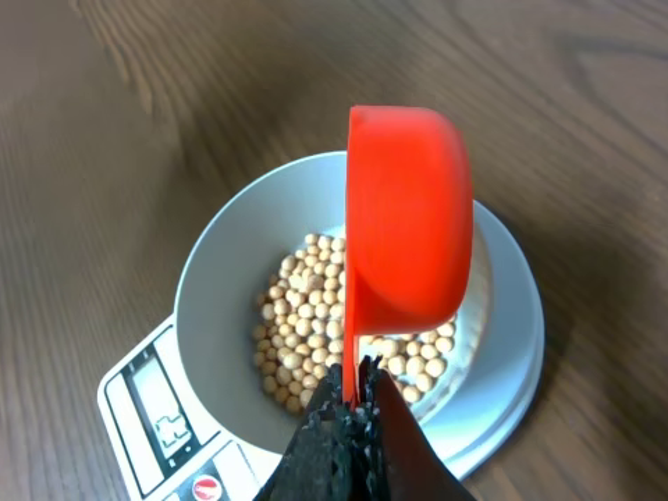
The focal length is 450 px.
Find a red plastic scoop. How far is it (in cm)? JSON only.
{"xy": [409, 194], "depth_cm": 9.8}
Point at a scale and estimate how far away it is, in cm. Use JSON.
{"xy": [184, 459], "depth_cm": 21.4}
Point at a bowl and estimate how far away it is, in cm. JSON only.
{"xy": [285, 208], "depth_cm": 20.6}
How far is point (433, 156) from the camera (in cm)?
10.1
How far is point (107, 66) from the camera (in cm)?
43.1
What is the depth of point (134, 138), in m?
0.368
